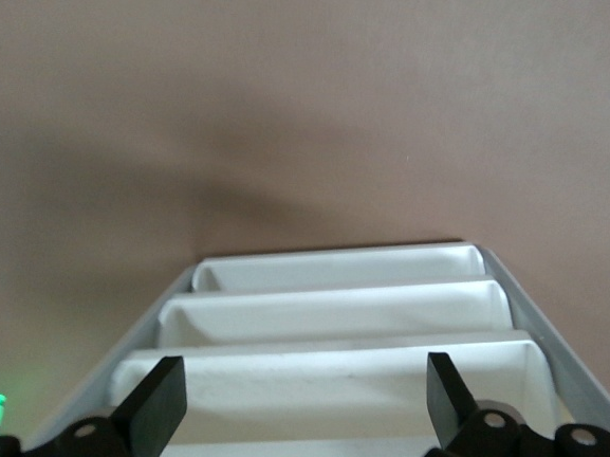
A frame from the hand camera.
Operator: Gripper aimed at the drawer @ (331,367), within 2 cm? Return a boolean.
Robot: False
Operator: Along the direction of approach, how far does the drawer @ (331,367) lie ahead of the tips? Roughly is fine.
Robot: Around 8 cm forward.
